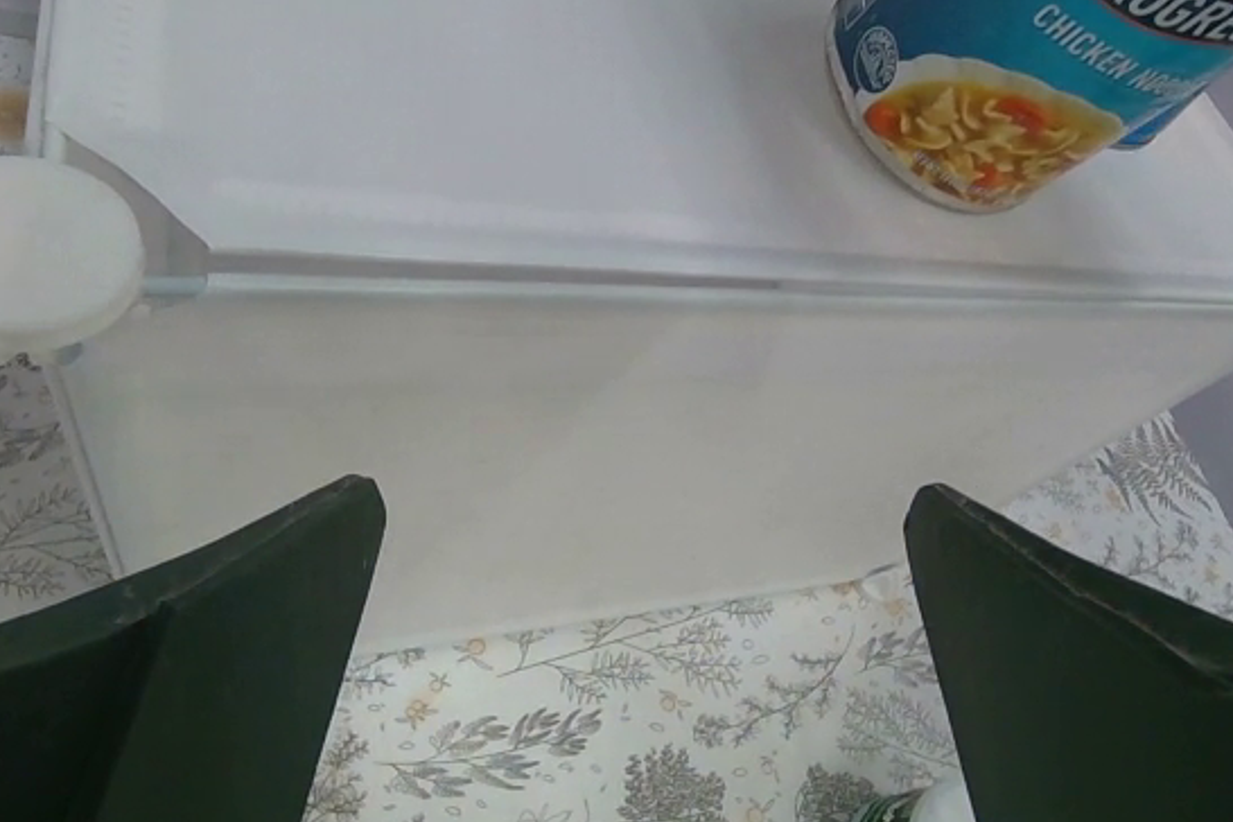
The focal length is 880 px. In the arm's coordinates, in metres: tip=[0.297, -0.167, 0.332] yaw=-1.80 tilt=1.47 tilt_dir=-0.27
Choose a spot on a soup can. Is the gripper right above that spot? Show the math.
Soup can: pixel (1057, 21)
Spot straight below the gripper: (374, 796)
Gap right in the image ≈ 0.079 m
Gap up in the image ≈ 0.110 m
Image right, in the arm's axes = (cos(yaw), sin(yaw)) = (cos(-1.80), sin(-1.80)) = (-0.227, -0.974)
Image up, in the arm's axes = (-sin(yaw), cos(yaw)) = (0.974, -0.227)
Move = gap right * image right + gap up * image up = 0.079 * (-0.227, -0.974) + 0.110 * (0.974, -0.227) = (0.089, -0.102) m
Goal = tip + move = (0.297, -0.167) + (0.089, -0.102) = (0.386, -0.269) m
Length of the move = sqrt(0.089^2 + (-0.102)^2) = 0.135 m
Lined up (within 0.02 m)? 0.135 >= 0.02, so no
